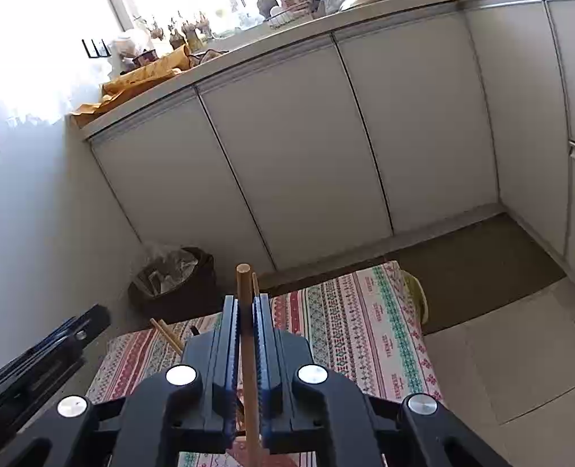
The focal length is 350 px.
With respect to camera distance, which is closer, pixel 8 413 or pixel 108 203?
pixel 8 413

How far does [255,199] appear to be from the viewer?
1038mm

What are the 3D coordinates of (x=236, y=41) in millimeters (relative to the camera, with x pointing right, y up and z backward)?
(-195, 791, -1285)

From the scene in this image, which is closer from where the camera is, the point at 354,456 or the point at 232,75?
the point at 354,456

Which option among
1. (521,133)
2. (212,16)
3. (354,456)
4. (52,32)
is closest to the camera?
(354,456)

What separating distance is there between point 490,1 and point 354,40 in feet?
1.277

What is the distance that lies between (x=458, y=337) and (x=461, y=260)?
0.300m

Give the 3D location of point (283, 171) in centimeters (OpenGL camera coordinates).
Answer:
(-1.0, 17.7, -99.4)

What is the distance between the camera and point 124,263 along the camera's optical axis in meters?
0.991

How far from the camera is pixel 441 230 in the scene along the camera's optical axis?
43.22 inches

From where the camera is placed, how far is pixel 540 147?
0.686 m

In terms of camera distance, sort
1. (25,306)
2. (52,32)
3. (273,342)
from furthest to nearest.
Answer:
(52,32) → (25,306) → (273,342)

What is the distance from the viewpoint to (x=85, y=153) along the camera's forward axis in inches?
36.41

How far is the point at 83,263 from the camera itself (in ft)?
2.664

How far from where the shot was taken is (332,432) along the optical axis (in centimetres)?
6.4

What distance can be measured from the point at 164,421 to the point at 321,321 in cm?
51.7

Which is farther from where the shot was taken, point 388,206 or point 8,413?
point 388,206

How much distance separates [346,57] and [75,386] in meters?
1.061

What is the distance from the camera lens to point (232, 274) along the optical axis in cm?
116.6

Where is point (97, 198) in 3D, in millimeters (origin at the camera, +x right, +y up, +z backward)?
(-568, 104, -942)

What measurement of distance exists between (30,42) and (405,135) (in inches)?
45.70

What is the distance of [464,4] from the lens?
72.1cm

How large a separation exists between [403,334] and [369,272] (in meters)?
0.166
